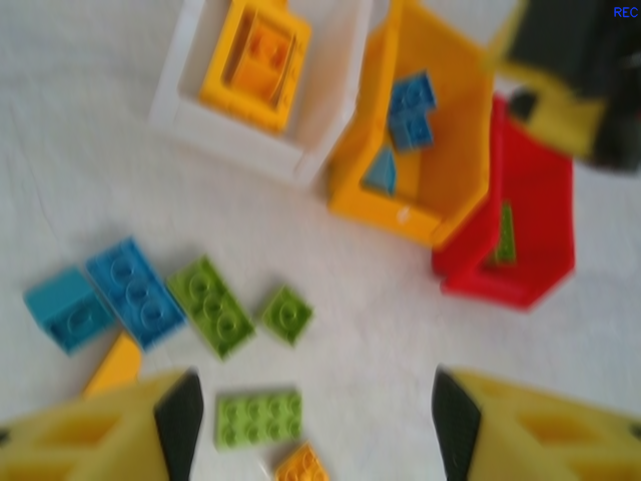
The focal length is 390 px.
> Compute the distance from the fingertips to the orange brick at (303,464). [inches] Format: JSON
{"answer_in": 8.7}
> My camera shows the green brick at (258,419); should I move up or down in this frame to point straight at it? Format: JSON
{"answer": "down"}
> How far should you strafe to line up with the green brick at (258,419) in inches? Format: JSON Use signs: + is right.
{"right_in": -1.6}
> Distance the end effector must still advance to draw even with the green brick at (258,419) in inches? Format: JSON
{"answer_in": 5.0}
